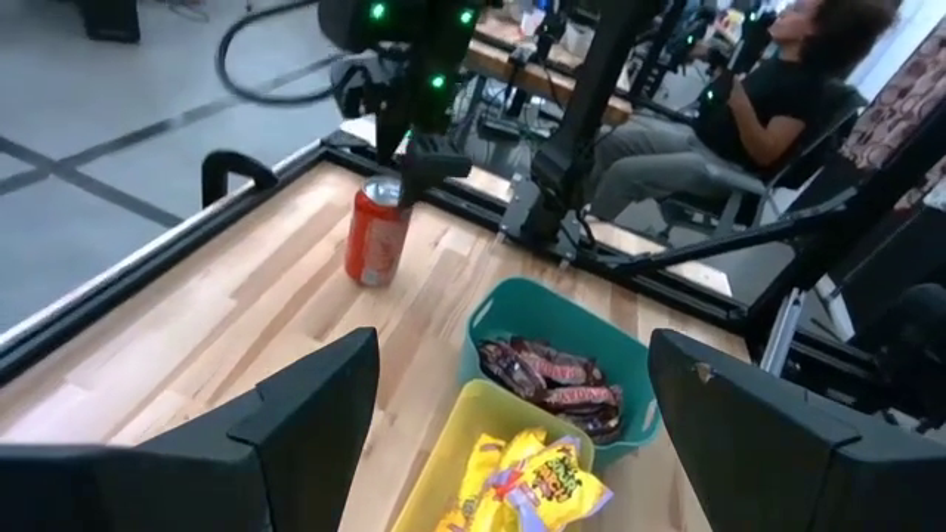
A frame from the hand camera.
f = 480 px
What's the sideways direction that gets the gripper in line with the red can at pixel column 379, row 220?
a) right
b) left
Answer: b
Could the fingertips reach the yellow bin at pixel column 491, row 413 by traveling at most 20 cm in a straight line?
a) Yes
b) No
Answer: b
